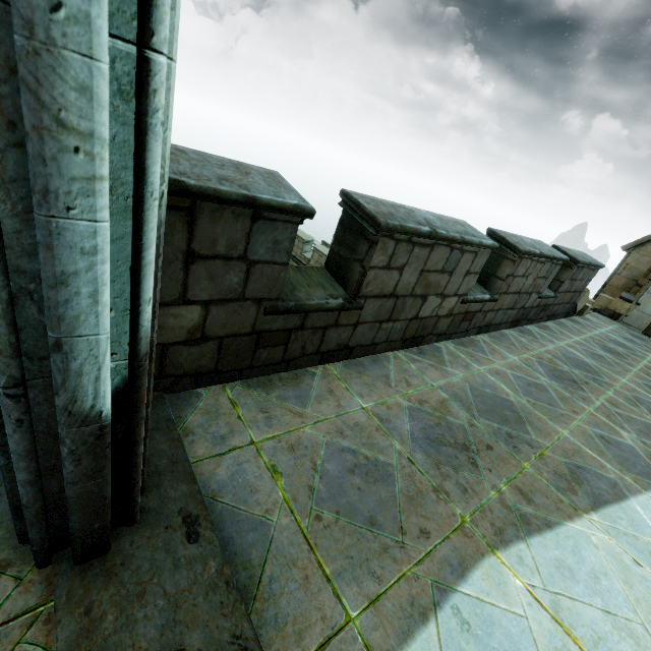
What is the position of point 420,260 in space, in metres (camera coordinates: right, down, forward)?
(1.05, -0.72, 3.61)

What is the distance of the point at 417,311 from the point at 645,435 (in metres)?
3.66

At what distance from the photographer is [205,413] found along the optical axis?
2.55 m

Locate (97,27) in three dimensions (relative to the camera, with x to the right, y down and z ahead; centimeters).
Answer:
(-46, -60, 66)

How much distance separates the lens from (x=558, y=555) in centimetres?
241

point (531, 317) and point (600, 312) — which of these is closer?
point (531, 317)

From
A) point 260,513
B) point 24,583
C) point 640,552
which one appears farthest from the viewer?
point 640,552

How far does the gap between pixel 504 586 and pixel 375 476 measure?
3.30 feet

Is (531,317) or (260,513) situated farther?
(531,317)

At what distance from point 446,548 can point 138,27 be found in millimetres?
2901

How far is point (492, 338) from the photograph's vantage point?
600 centimetres

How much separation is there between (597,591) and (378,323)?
274 cm

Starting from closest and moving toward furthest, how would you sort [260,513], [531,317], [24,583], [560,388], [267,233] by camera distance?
[24,583]
[260,513]
[267,233]
[560,388]
[531,317]

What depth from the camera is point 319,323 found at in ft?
10.5

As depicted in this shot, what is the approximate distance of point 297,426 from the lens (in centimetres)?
272

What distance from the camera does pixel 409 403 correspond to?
3.48 m

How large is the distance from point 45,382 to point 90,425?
201 mm

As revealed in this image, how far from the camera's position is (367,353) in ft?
13.3

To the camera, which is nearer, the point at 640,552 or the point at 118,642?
the point at 118,642

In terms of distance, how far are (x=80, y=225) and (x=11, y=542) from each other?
1728 mm

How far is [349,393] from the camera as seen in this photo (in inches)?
131

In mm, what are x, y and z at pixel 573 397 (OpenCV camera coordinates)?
(3695, 1070, 4855)

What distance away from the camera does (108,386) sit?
43.6 inches
